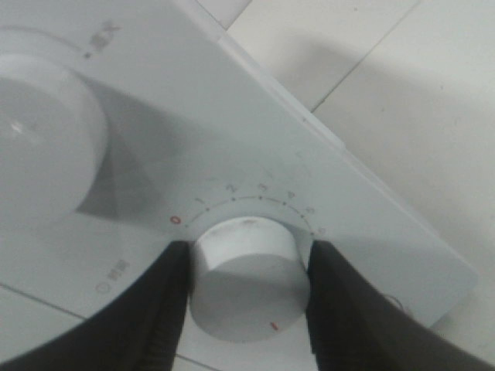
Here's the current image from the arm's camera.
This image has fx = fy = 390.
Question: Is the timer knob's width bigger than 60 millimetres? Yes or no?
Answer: No.

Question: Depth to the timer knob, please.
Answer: 110 millimetres.

